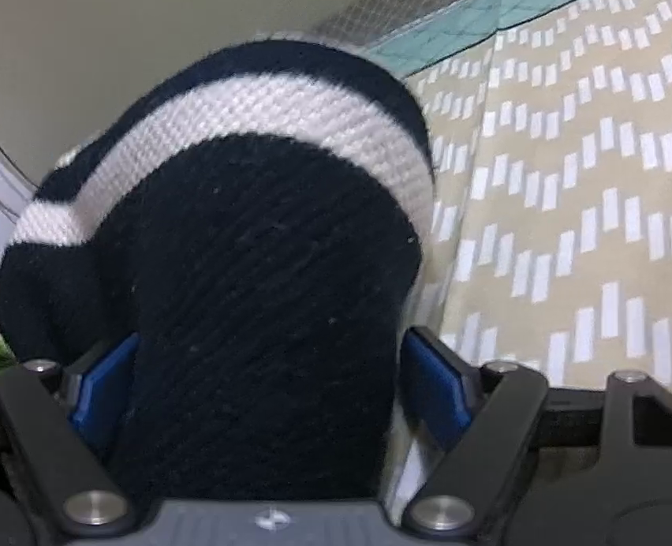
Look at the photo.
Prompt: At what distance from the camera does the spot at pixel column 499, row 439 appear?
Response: 7.8 cm

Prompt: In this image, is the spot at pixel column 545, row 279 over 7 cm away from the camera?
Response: yes

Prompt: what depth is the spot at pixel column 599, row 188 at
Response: 18.3 cm

